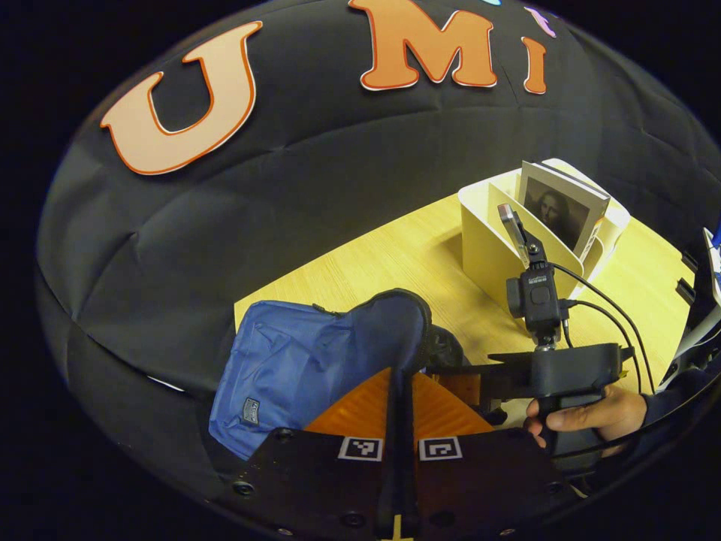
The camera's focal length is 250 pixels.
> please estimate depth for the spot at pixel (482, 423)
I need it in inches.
2.8 inches.
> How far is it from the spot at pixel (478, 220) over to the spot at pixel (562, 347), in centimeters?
29.2 centimeters.
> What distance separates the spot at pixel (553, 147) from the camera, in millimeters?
639 millimeters.
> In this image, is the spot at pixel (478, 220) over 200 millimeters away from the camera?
Yes.
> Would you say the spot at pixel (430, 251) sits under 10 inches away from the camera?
No.
